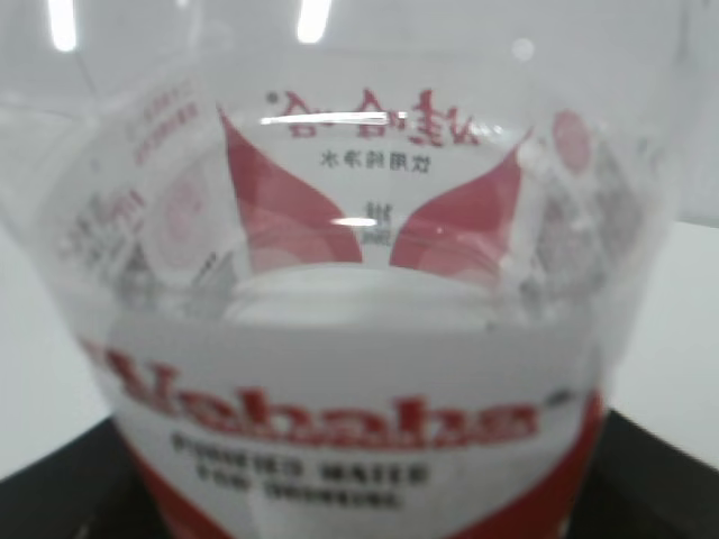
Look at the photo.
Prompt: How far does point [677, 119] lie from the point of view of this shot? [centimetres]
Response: 24.7 cm

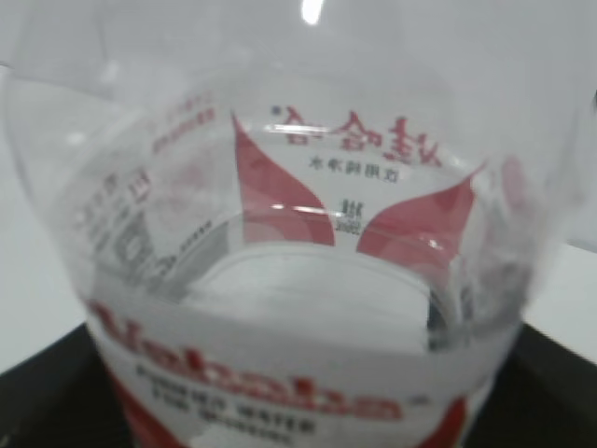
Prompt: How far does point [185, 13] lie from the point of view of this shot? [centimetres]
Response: 36.3 cm

